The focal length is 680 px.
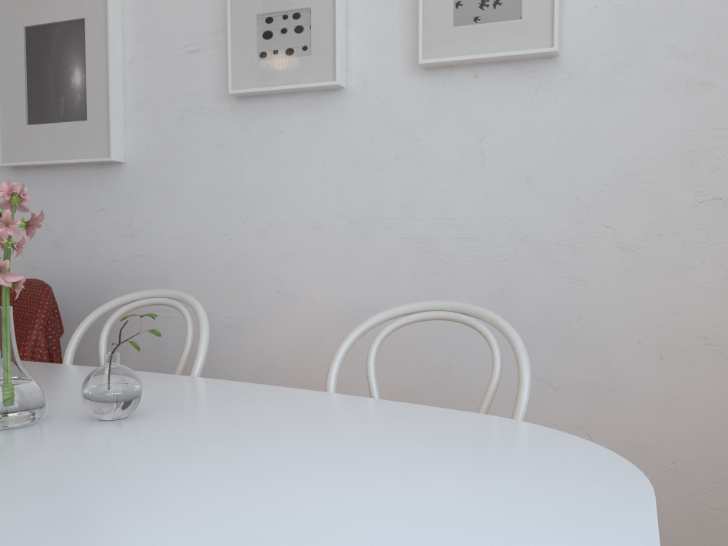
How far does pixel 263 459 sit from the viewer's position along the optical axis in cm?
81

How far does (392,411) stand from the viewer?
104 centimetres

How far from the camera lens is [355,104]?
66.4 inches

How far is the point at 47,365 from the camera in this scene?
1.41 metres

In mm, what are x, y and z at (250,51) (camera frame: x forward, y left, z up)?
(1737, 288, 562)

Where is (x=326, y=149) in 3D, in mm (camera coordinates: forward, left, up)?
(1720, 94, 311)

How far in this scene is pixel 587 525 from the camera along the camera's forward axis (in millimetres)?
625

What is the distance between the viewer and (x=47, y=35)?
197cm

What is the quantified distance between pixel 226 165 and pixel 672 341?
3.87 feet

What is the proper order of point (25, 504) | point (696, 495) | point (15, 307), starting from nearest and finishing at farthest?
point (25, 504)
point (696, 495)
point (15, 307)

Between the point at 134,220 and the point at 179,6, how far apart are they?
60 cm

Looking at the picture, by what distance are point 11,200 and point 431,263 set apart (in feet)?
3.06

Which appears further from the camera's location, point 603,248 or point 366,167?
point 366,167

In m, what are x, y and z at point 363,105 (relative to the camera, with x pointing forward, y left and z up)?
(1.68, 0.00, 0.41)

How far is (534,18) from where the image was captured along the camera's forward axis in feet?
4.85

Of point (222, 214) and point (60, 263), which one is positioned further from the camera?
point (60, 263)

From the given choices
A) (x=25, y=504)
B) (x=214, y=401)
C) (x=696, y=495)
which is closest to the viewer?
(x=25, y=504)

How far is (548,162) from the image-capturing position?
152cm

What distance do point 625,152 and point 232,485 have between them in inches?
44.5

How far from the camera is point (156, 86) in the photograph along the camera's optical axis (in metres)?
1.90

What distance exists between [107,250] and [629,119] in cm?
144

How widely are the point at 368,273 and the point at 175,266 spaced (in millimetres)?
579

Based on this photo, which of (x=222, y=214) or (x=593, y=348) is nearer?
(x=593, y=348)
